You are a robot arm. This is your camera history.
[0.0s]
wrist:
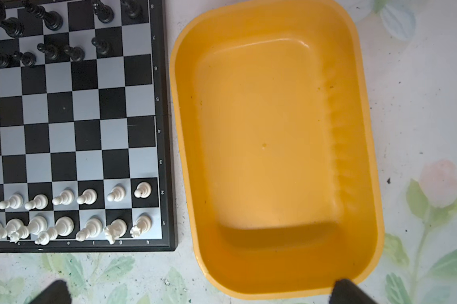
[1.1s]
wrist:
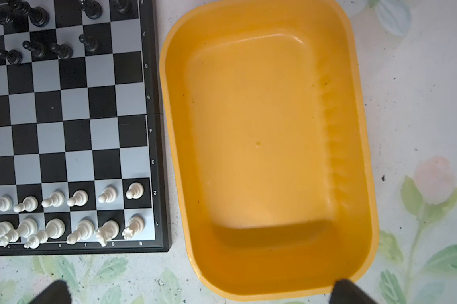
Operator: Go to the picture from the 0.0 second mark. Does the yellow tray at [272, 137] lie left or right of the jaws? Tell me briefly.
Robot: Right for the yellow tray at [272, 137].
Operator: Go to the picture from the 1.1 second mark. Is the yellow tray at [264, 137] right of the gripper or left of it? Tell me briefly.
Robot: My answer: right.
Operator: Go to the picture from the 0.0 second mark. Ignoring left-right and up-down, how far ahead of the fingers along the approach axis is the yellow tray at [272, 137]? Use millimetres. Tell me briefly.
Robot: 202 mm from the fingertips.
